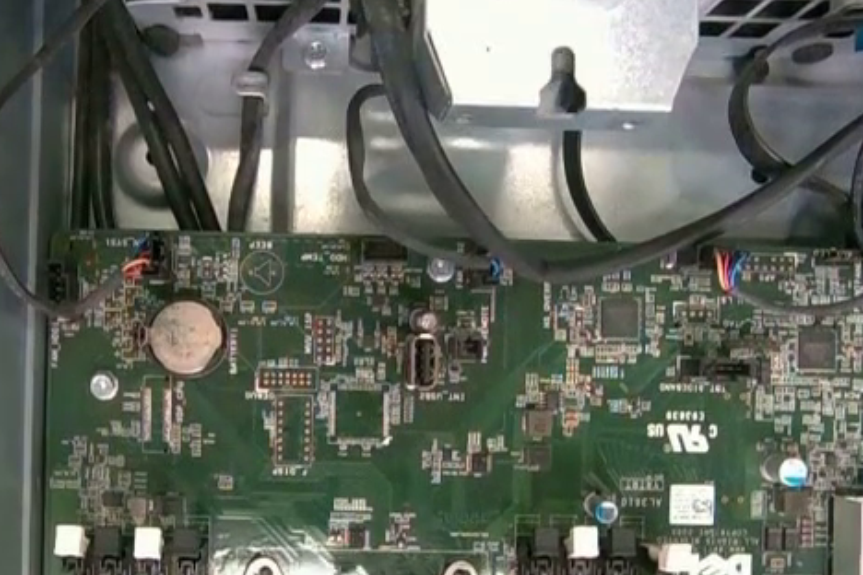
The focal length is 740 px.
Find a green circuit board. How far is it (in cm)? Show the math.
Location: (380, 417)
Opposite edges: (46, 491), (830, 508)
Apparent size = sqrt((830 - 46)^2 + (508 - 491)^2) = 784 px
Real size: about 22.5 cm
Depth = focal length * real size / apparent size = 740 * 22.5 / 784 = 21.2 cm
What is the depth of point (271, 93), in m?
0.222
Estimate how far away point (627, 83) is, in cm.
12.6
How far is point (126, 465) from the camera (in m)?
0.206
